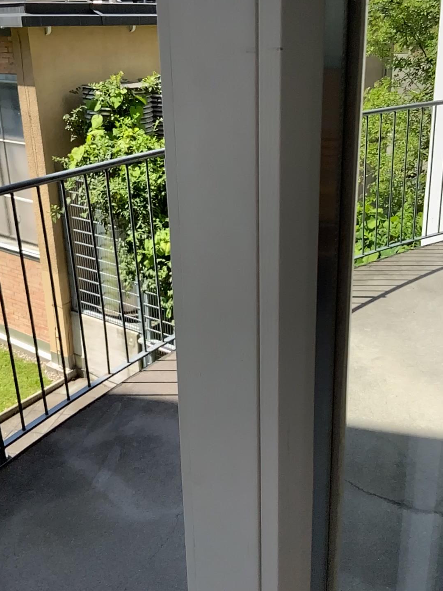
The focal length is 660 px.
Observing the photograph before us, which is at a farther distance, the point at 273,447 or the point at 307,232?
the point at 273,447

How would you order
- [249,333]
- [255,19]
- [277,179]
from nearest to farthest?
[255,19] → [277,179] → [249,333]

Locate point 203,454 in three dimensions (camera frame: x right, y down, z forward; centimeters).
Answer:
(-1, 10, 44)

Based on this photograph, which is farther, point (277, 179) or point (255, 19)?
point (277, 179)

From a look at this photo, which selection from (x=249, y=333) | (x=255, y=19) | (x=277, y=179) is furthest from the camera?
(x=249, y=333)

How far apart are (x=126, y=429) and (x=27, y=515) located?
55 centimetres

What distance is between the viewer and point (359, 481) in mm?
1573

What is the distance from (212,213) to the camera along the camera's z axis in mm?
364

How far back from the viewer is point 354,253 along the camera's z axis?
52.7 inches

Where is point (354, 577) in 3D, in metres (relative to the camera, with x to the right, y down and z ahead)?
(0.33, 0.71, 1.69)

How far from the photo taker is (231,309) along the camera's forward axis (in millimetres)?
378

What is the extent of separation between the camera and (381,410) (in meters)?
1.43

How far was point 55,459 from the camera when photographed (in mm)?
2552

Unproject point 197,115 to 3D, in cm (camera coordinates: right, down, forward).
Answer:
(-1, -10, 35)

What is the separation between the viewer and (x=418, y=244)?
125 cm

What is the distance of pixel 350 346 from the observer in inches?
57.5

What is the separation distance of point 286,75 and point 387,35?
0.98 m

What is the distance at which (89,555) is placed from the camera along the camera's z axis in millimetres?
2097

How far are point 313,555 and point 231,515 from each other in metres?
0.06

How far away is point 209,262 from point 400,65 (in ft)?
3.20

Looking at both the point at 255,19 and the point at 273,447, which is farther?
the point at 273,447

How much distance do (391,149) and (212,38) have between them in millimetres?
989

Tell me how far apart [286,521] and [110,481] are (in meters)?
2.09
